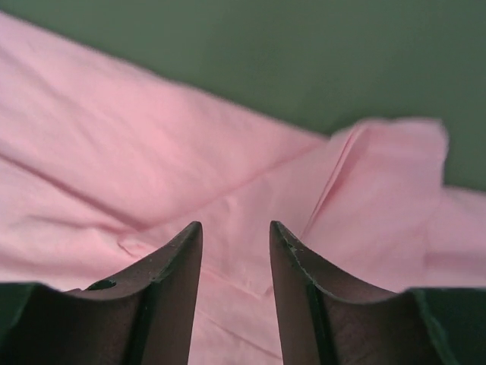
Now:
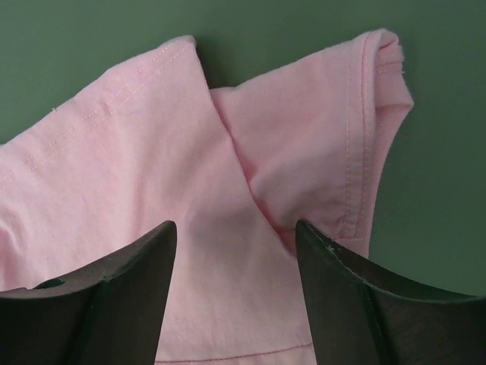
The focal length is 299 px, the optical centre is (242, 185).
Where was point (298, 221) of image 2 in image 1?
on the gripper
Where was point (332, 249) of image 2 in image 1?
on the gripper
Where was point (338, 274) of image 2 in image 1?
on the gripper
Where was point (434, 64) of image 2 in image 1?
out of view
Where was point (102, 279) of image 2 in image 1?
on the gripper
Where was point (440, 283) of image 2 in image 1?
out of view
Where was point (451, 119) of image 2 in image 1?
out of view
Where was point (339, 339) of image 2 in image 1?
on the gripper
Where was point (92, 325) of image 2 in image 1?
on the gripper
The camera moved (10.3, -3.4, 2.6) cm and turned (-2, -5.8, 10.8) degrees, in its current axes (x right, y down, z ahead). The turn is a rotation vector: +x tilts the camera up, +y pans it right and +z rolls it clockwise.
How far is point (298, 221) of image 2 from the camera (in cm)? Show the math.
Match in image 1: it moves with the camera, so can't triangulate
Depth: about 14.3 cm
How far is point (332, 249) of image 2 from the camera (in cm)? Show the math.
Match in image 1: it moves with the camera, so can't triangulate
Depth: about 10.4 cm
